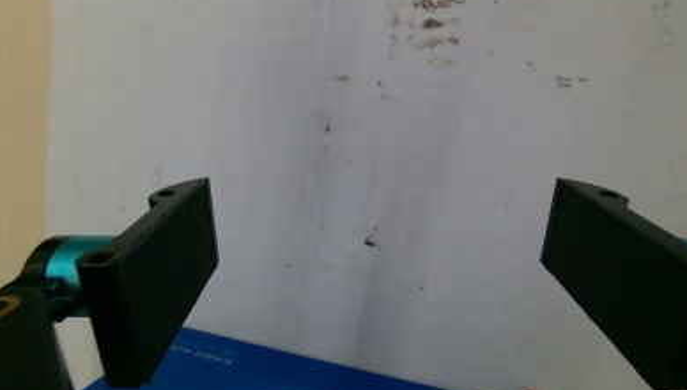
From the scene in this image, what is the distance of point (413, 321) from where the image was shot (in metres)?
0.24

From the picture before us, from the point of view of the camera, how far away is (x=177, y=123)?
25.9 centimetres

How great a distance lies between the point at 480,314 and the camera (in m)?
0.23

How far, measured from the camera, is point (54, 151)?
28.2 centimetres

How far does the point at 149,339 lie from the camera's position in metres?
0.07

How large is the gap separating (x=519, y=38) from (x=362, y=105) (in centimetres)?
9.6

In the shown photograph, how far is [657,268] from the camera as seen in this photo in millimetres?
69

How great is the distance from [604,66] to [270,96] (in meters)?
0.19

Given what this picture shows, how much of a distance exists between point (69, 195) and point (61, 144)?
0.04 meters

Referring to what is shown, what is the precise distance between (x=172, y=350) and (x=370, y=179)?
0.554ft

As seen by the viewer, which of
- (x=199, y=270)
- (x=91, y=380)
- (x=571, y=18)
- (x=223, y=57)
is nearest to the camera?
(x=199, y=270)

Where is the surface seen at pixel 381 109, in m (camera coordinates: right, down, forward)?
(0.023, -0.052, 0.231)

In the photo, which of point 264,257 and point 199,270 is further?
point 264,257

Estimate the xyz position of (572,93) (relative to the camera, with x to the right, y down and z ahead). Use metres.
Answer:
(0.128, -0.057, 0.211)

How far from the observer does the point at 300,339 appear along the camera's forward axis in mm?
260

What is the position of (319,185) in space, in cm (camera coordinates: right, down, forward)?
(-1.5, -0.6, 24.4)

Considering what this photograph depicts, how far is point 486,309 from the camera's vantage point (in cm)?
23.4

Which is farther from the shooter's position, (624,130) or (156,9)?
(156,9)

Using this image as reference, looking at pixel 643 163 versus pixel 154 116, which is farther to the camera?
pixel 154 116

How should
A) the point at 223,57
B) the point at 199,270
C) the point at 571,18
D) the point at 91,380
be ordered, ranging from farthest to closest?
the point at 91,380, the point at 223,57, the point at 571,18, the point at 199,270

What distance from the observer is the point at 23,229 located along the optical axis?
0.31 meters

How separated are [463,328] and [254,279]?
139mm

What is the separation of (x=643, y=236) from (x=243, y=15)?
241 mm
